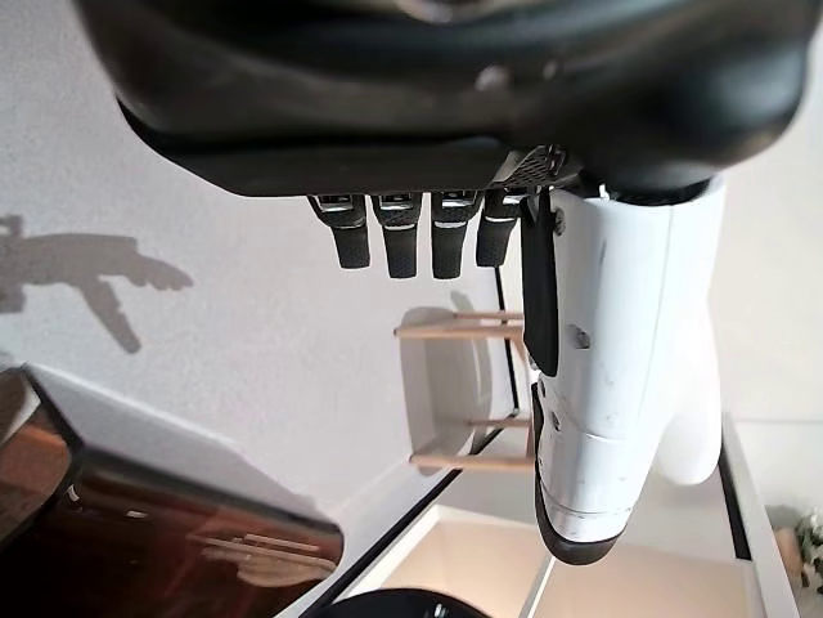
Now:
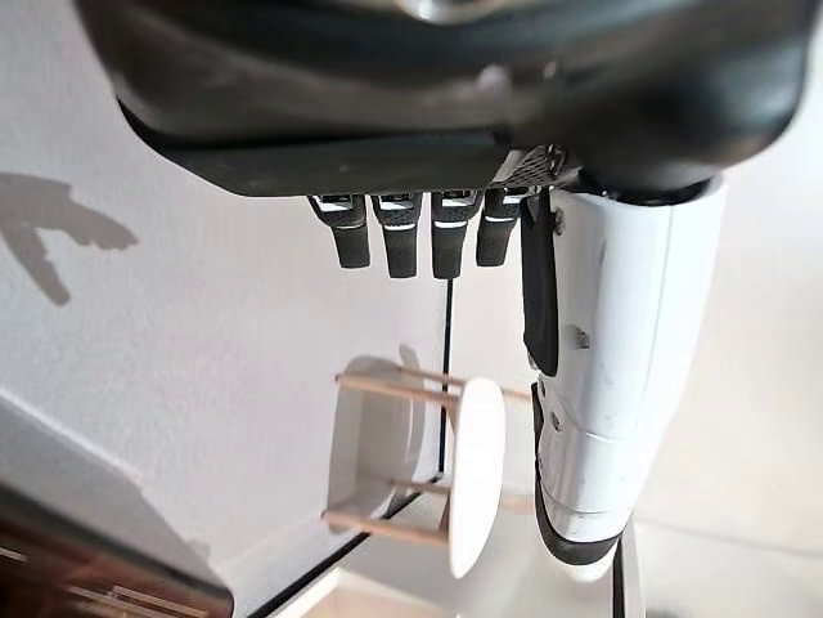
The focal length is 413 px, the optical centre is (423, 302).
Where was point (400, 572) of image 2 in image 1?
[496, 500]
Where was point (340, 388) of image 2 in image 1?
[400, 340]
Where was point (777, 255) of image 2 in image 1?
out of view
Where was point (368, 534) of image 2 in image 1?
[459, 471]
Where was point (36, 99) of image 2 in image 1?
[45, 104]
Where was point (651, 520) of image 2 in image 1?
[752, 419]
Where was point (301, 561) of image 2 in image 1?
[400, 504]
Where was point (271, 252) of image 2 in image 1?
[304, 216]
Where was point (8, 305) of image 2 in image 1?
[78, 307]
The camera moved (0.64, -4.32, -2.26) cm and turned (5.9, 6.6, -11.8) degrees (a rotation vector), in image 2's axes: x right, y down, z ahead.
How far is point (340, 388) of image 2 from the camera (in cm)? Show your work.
Match in image 1: (400, 340)
Lens distortion: small
With the camera's turn undone = (400, 340) rotated by (-5.9, -6.6, 11.8) degrees = (339, 373)
Parallax in y = 373 - 388 = -15 px
Pixels from centre = 373 - 302 = 71 px
Depth = (focal length * move down - pixels from centre * move ahead) / parallax = (413 * (-4.32) - 71 * (-2.26)) / (-15) = (-1784.16 - (-160.46)) / (-15) = -1623.7 / (-15) = 108.2 cm
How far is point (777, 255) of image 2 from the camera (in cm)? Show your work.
Match in image 1: out of view, so can't triangulate
Depth ≈ 115.9 cm
